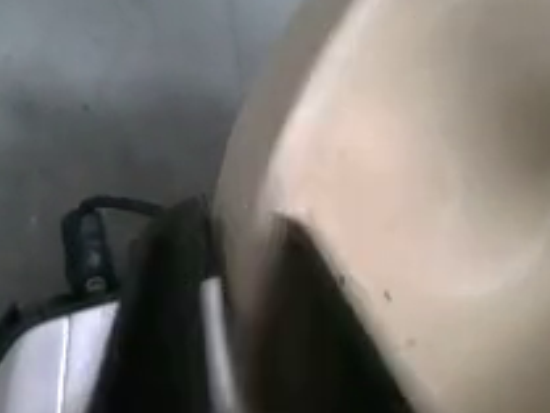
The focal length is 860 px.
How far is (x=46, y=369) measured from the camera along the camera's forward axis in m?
0.441

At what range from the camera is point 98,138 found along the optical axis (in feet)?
2.238

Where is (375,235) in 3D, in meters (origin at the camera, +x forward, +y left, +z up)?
(0.176, -0.020, -0.006)

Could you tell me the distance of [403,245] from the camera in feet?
0.592

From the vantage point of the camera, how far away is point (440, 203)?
18.4cm

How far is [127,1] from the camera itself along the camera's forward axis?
678mm

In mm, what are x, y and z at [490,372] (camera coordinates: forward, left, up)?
(188, -46, -36)

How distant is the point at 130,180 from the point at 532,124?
534mm

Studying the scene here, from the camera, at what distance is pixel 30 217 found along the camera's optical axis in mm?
669

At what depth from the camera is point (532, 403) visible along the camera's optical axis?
185 mm

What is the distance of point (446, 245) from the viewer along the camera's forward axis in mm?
186

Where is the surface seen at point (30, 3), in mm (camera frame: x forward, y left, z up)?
(652, 188, 155)

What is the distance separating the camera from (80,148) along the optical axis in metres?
0.678
